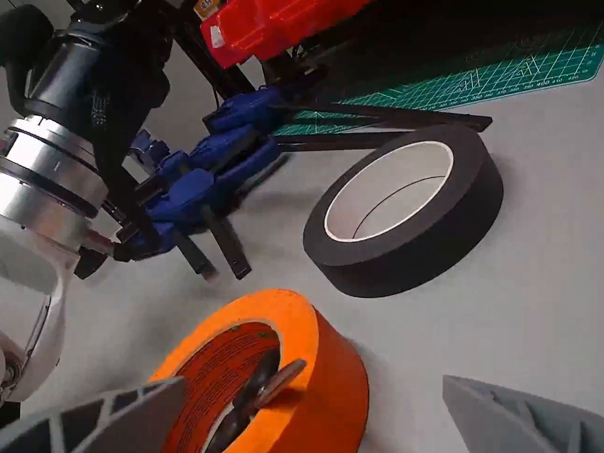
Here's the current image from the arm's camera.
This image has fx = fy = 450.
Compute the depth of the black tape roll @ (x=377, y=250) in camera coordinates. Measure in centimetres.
Measured from the camera, the black tape roll @ (x=377, y=250) is 20.9 centimetres away.
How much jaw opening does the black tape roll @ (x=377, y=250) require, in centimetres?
From the image, the width of the black tape roll @ (x=377, y=250) is estimated at 9.8 centimetres.
